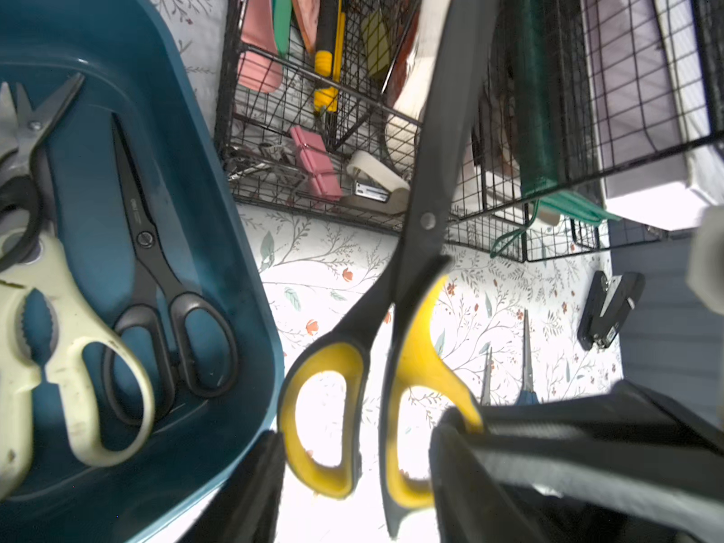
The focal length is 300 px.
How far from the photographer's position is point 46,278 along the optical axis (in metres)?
0.149

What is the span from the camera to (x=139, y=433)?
163mm

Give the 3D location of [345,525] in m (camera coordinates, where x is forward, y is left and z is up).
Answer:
(0.242, 0.014, -0.189)

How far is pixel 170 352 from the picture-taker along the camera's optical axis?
0.183m

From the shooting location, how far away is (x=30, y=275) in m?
0.146

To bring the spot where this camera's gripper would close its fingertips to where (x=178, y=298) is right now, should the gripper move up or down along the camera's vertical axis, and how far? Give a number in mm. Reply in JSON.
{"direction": "up", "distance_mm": 35}

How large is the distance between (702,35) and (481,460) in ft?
0.706

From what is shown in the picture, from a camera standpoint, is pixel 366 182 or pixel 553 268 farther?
pixel 553 268

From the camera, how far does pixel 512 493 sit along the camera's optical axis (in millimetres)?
94

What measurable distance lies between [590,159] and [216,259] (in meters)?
0.256

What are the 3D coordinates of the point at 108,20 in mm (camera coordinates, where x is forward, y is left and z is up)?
(154, 132, 122)

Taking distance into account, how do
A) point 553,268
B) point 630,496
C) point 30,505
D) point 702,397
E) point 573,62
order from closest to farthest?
point 630,496, point 30,505, point 573,62, point 553,268, point 702,397

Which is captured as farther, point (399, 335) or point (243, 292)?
point (243, 292)

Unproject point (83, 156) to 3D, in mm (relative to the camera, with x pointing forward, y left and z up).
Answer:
(171, 162, 62)

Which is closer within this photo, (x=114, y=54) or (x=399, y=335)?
(x=399, y=335)

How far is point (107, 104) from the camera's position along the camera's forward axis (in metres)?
0.180

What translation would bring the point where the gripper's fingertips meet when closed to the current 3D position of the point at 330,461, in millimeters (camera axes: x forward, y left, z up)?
(145, 23, -90)

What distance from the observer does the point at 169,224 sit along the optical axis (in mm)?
191

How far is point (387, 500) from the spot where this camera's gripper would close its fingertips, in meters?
0.020

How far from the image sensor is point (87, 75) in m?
0.175

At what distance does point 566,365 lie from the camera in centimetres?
46.7

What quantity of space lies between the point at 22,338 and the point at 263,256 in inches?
5.17

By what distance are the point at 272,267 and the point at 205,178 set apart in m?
0.083

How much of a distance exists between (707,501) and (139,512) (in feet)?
0.643

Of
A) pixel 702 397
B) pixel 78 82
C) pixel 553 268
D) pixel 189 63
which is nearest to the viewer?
pixel 78 82

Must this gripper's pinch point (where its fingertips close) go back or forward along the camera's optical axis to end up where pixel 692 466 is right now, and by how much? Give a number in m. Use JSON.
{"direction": "back", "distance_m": 0.017}

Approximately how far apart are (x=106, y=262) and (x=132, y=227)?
23mm
